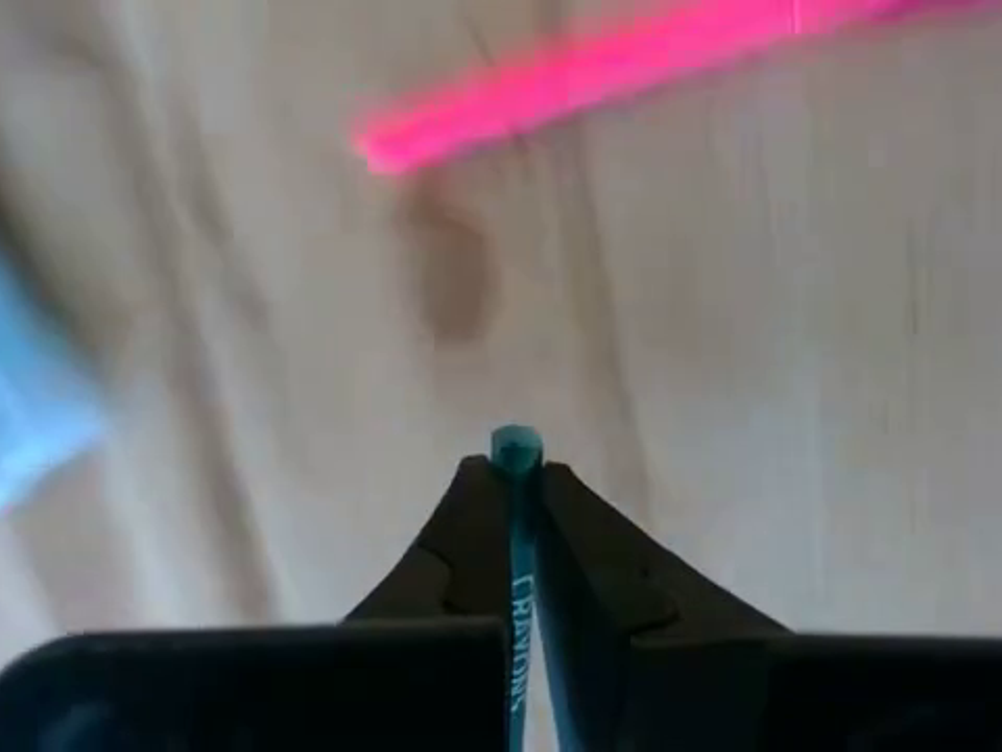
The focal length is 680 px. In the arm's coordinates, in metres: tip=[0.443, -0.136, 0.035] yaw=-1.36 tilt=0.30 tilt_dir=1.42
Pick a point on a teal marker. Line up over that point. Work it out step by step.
Teal marker: pixel (506, 458)
Where the gripper would land: (559, 452)
Error right in the image ≈ -0.002 m
Error up in the image ≈ 0.011 m
Image right, in the arm's axes = (cos(yaw), sin(yaw)) = (cos(-1.36), sin(-1.36)) = (0.209, -0.978)
Image up, in the arm's axes = (-sin(yaw), cos(yaw)) = (0.978, 0.209)
Move = error right · image right + error up · image up = -0.002 · (0.209, -0.978) + 0.011 · (0.978, 0.209) = (0.010, 0.004) m
New position = tip + move = (0.443, -0.136) + (0.010, 0.004) = (0.453, -0.132) m
Distance to move = √(0.010² + 0.004²) = 0.011 m
Lined up before moving (within 0.02 m)? 0.011 < 0.02, so yes
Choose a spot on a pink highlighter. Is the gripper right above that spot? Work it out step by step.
Pink highlighter: pixel (589, 69)
Where the gripper would land: (559, 452)
Error right in the image ≈ 0.004 m
Error up in the image ≈ 0.068 m
Image right, in the arm's axes = (cos(yaw), sin(yaw)) = (cos(-1.36), sin(-1.36)) = (0.209, -0.978)
Image up, in the arm's axes = (-sin(yaw), cos(yaw)) = (0.978, 0.209)
Move = error right · image right + error up · image up = 0.004 · (0.209, -0.978) + 0.068 · (0.978, 0.209) = (0.067, 0.010) m
New position = tip + move = (0.443, -0.136) + (0.067, 0.010) = (0.510, -0.126) m
Distance to move = √(0.067² + 0.010²) = 0.068 m
Lined up (within 0.02 m)? 0.068 ≥ 0.02, so no
